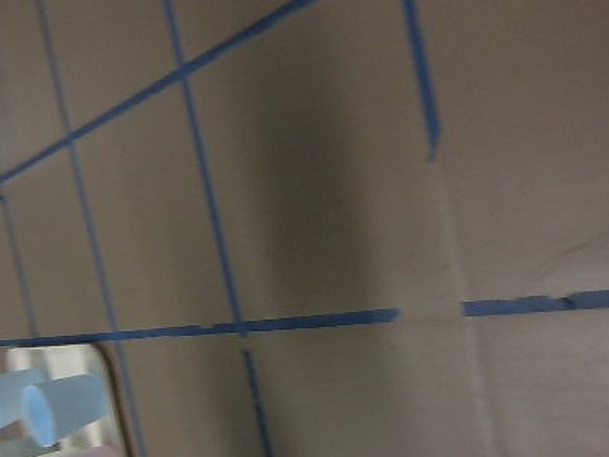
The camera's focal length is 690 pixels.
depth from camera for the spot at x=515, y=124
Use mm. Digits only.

413

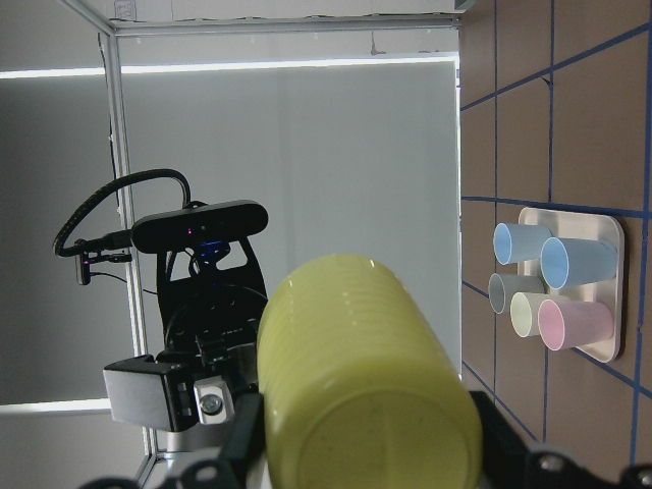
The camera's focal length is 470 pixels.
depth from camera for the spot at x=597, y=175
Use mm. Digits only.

716

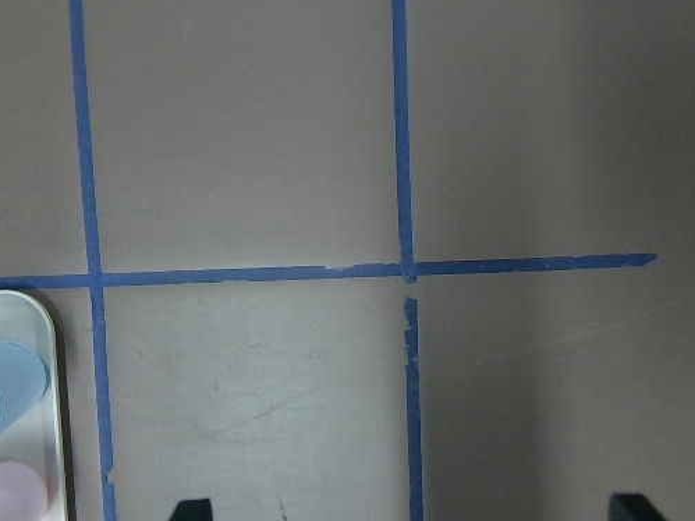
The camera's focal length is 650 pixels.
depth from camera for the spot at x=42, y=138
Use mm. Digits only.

496

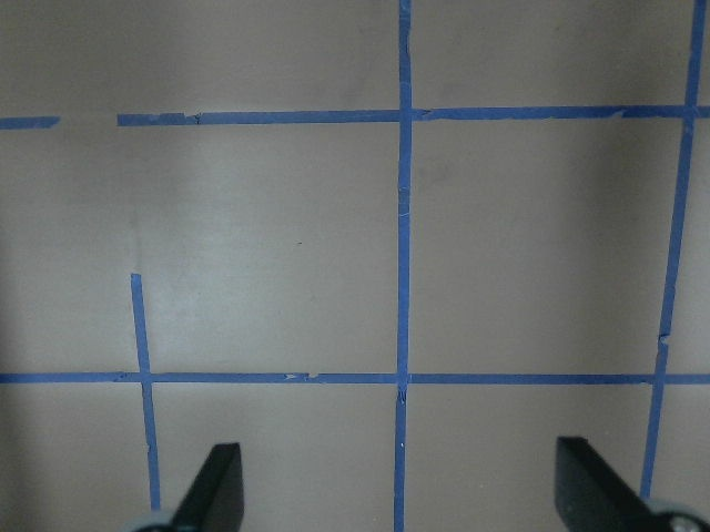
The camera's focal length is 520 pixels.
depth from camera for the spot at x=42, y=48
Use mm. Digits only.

439

